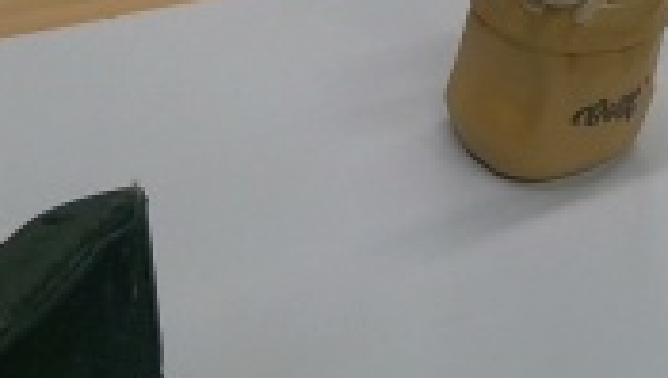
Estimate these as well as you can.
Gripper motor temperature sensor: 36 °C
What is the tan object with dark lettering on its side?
A container or pouch
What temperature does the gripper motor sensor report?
36 °C
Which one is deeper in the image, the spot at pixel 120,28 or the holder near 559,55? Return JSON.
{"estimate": "spot at pixel 120,28"}
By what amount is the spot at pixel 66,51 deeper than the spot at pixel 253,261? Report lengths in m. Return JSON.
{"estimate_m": 0.111}
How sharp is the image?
Rather blurry
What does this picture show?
A tan container with dark lettering and a dark green or black object sit on a pale surface, with a strip of wood-coloured surface at the top left.
